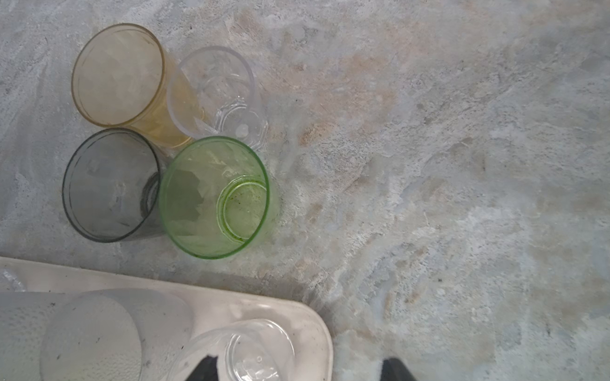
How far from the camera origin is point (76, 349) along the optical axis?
0.620 feet

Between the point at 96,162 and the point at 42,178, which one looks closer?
the point at 96,162

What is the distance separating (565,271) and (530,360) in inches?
2.61

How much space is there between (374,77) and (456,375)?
233mm

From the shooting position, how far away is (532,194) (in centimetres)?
24.5

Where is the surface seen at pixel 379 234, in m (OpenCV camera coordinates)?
(0.060, 0.034, 0.256)

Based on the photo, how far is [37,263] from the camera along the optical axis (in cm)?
28.1

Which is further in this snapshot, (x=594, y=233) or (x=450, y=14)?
(x=450, y=14)

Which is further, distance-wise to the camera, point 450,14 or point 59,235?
point 59,235

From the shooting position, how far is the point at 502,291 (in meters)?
0.237

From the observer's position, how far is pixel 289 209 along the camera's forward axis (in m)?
0.271

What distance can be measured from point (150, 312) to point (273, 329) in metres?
0.094

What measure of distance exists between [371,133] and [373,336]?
154 millimetres

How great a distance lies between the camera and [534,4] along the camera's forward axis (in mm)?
268

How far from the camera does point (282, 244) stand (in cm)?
26.7

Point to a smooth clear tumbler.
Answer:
(245, 377)

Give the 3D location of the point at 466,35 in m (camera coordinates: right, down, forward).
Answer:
(0.138, -0.124, 0.273)

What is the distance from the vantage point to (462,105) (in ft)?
0.865
